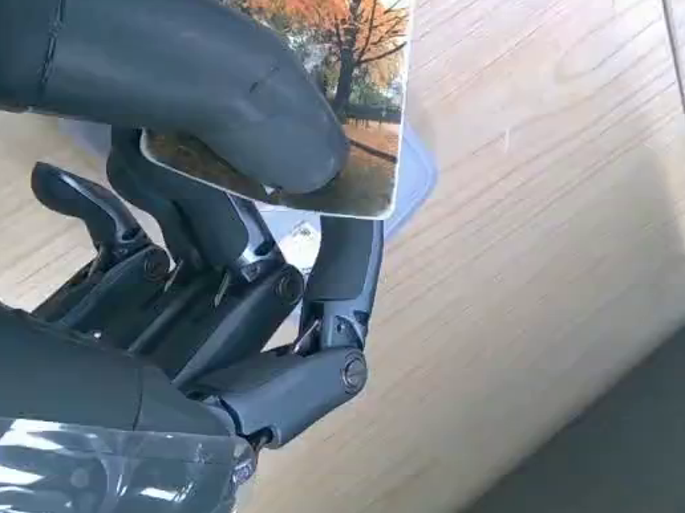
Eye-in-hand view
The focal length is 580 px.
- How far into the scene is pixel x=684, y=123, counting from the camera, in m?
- Relative to the camera, pixel x=684, y=123 sits at a depth of 0.307 metres.
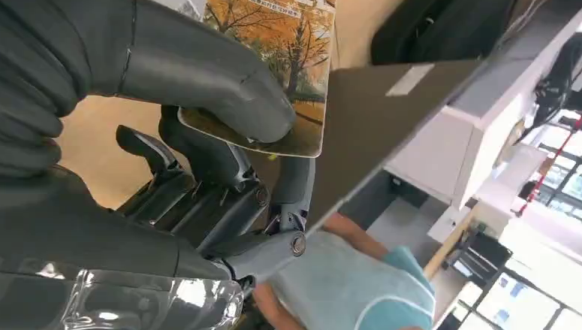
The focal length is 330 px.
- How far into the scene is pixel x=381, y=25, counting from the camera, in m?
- Relative to the camera, pixel x=381, y=25 sits at a depth of 0.569 metres.
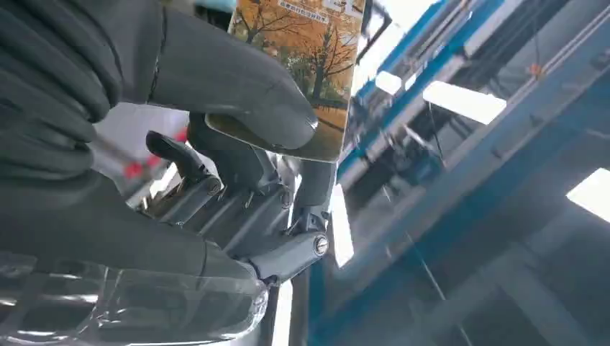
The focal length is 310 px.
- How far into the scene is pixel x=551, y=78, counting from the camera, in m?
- Relative to the camera, pixel x=551, y=78 sits at a depth of 2.034 metres.
